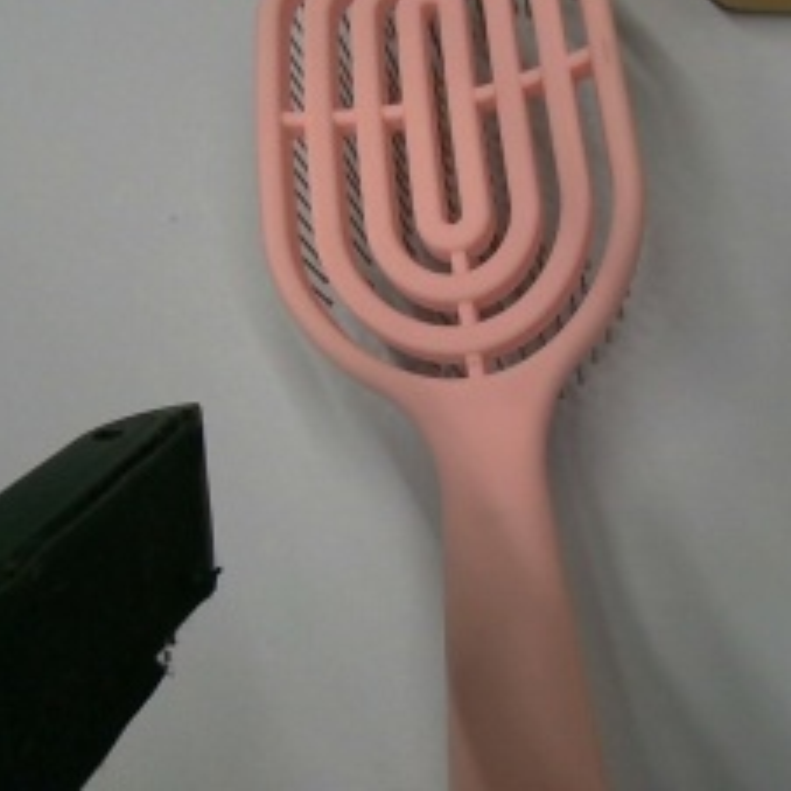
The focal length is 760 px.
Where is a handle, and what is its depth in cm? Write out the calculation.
Position in the image: (526, 747)
Edges: (445, 610), (568, 603)
Size in pixels = √((568 - 445)² + (610 - 603)²) = 123 px
Physical size ≈ 2.1 cm
Depth = focal length × physical size / size in pixels = 760 × 2.1 / 123 = 13.0 cm
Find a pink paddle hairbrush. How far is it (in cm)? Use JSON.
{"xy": [456, 232], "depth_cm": 14.3}
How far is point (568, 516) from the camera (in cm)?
16.0
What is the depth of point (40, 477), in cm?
7.3
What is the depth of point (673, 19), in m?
0.19
